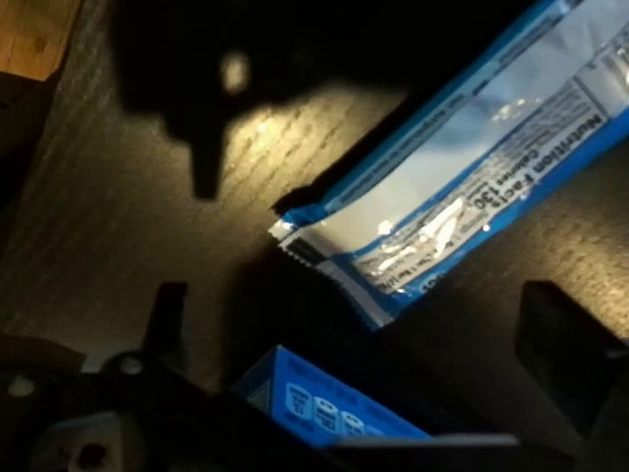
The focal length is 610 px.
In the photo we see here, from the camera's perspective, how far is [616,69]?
6.40 inches

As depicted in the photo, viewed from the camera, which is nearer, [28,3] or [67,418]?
[67,418]

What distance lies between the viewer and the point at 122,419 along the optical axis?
0.351 feet

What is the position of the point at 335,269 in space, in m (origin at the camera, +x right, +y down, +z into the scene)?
(0.007, 0.011, 0.205)

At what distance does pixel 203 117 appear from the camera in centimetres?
18.1

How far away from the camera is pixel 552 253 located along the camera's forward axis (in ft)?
0.697

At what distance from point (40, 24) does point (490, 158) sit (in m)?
1.009

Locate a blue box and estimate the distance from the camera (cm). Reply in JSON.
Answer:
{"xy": [326, 405], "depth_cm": 21.9}

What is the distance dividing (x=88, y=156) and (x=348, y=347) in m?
0.117

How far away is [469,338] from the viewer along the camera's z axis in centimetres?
23.3

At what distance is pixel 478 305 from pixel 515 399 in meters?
0.052

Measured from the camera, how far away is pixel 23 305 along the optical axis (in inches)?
8.66

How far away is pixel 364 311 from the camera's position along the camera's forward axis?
8.46 inches

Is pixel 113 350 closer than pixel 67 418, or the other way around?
pixel 67 418

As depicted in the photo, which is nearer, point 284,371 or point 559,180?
point 559,180

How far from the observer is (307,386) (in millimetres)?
220

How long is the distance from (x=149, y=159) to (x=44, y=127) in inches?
1.31

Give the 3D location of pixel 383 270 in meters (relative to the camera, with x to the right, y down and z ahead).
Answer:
(0.021, 0.011, 0.196)
